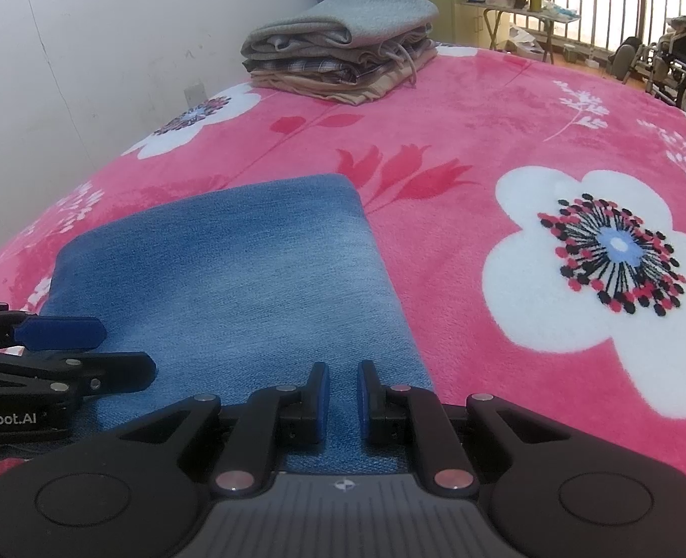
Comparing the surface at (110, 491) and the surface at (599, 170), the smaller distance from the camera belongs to the surface at (110, 491).
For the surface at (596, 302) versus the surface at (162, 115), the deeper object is the surface at (162, 115).
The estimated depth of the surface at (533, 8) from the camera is fifty-five inches.
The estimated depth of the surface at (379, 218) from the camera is eleven inches.
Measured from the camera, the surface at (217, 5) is forty-two inches away.
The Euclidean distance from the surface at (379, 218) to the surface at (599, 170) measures nine inches.
